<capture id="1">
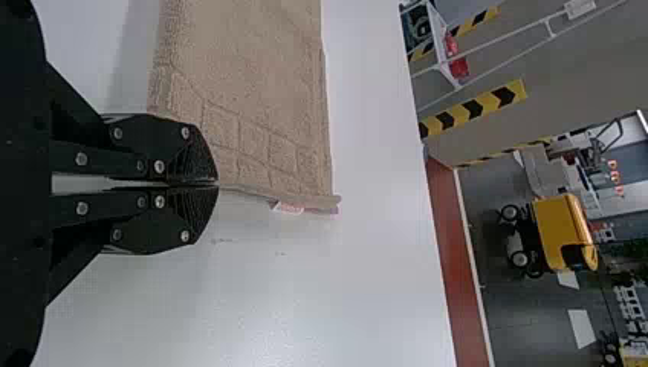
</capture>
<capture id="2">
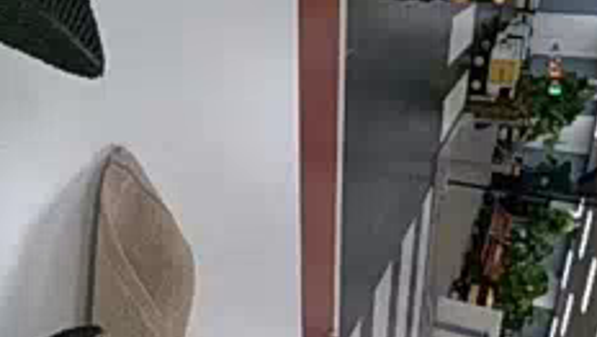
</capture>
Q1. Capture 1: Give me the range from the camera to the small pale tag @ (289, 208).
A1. The depth is 26.5 cm.

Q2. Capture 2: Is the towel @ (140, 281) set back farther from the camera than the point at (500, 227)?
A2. Nope

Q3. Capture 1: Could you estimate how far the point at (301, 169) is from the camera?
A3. It's 28.3 cm away.

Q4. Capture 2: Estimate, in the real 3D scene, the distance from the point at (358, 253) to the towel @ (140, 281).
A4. Best guess: 377.5 cm.

